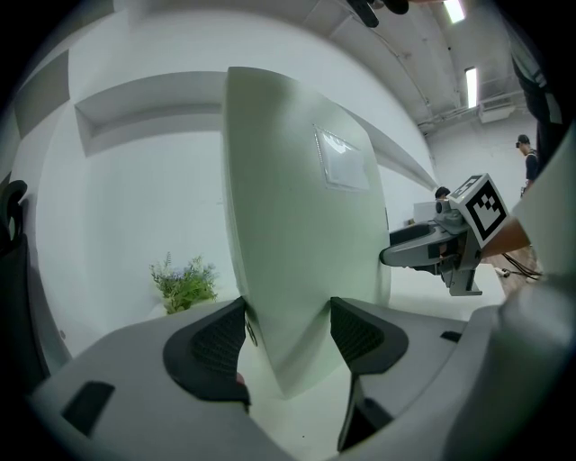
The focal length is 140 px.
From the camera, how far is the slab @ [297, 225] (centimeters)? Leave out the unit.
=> 8.9
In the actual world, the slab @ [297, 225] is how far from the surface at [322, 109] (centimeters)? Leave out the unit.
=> 13.0
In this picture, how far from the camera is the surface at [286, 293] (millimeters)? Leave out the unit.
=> 81
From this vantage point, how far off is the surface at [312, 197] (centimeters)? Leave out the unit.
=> 9.7
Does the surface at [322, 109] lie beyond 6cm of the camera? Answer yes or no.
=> Yes
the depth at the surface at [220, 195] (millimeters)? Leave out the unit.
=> 419
